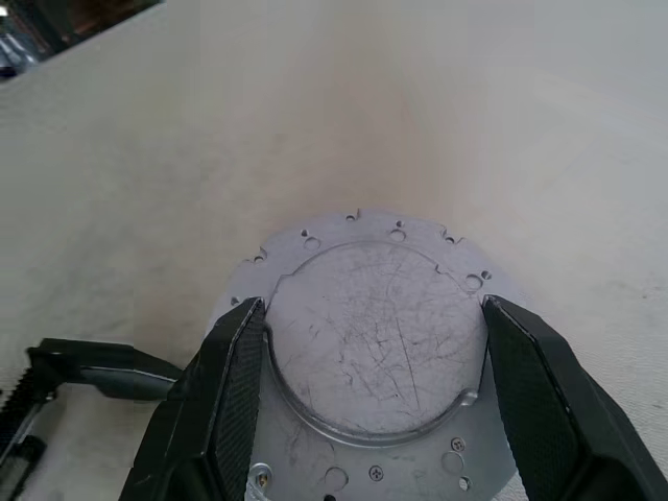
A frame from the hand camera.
The surface at (605,470) lies at roughly 0.060 m from the camera.
The actual distance between the surface at (43,399) and the surface at (337,254) is close to 0.138 m.
Of the two, the surface at (43,399) and the surface at (511,382), the one nearest the camera is the surface at (511,382).
Comparing how far the surface at (409,420) and the surface at (337,254) are from the camera, the nearer is the surface at (409,420).
